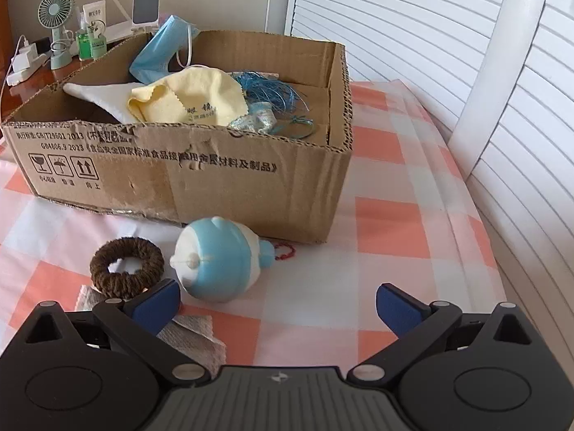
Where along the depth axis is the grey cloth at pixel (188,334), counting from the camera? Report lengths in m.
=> 0.137 m
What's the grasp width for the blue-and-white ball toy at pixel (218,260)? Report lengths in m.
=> 0.044 m
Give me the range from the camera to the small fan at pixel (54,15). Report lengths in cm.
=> 46.0 cm
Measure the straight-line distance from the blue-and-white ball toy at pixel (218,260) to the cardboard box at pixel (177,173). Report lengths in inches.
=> 2.2 in
